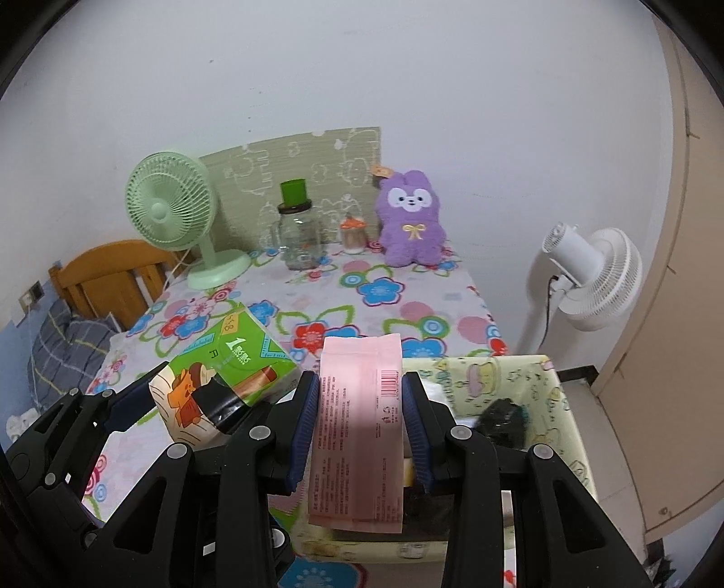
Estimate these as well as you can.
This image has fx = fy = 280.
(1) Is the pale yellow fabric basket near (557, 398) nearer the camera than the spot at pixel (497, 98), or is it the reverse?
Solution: The pale yellow fabric basket near (557, 398) is nearer the lens.
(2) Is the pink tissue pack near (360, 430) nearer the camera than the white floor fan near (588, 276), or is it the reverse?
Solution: The pink tissue pack is nearer the lens.
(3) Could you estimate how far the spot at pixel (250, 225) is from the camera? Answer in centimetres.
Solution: About 67.2 cm from the camera.
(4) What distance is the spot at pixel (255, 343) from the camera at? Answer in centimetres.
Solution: It's about 12.2 cm away.
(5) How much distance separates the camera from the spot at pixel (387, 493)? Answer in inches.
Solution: It's about 3.8 in away.
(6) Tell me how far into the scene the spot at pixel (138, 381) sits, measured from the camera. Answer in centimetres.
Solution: It's about 10.8 cm away.
